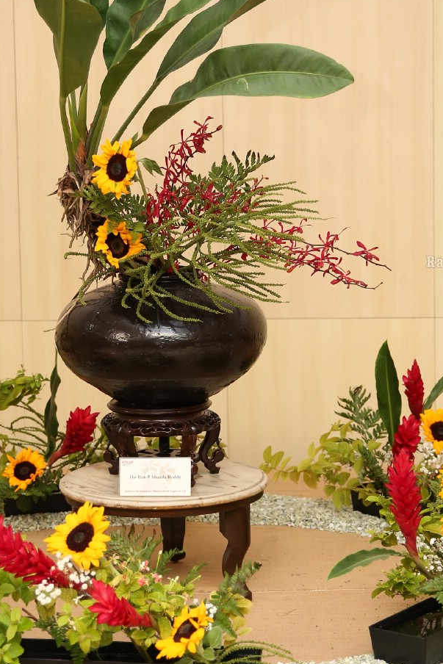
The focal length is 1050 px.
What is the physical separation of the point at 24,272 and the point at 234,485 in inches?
57.0

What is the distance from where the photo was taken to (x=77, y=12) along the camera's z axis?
6.42ft

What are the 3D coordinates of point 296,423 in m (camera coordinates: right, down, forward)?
(0.24, 0.29, 3.42)

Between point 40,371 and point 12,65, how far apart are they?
0.97 m

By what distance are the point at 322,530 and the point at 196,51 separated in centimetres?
119

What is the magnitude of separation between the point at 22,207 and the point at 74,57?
1.26 m

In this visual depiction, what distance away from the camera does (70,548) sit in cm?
166

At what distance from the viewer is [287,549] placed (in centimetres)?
244

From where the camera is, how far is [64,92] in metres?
2.16

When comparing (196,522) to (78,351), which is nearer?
(78,351)

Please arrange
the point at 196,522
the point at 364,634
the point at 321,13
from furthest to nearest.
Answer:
the point at 321,13 > the point at 196,522 > the point at 364,634

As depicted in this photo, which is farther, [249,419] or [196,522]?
[249,419]

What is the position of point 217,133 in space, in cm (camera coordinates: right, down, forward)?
(-1, -63, 327)

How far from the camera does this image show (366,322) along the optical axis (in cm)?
335

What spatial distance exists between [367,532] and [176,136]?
4.59 ft

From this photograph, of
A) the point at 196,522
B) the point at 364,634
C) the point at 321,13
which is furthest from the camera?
the point at 321,13

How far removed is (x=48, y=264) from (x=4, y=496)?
92 centimetres

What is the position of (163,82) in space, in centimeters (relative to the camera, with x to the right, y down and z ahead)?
(-18, -78, 321)

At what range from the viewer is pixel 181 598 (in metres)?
1.59

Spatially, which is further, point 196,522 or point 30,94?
point 30,94

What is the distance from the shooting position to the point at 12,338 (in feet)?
10.9

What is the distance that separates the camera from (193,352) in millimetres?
2066

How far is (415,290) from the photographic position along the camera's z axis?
10.9 ft
